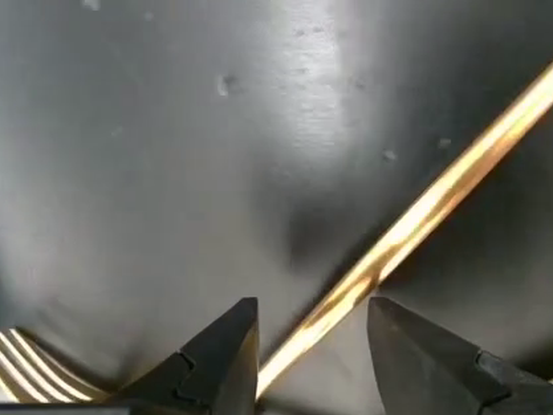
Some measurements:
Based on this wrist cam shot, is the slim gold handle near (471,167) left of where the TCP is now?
No.

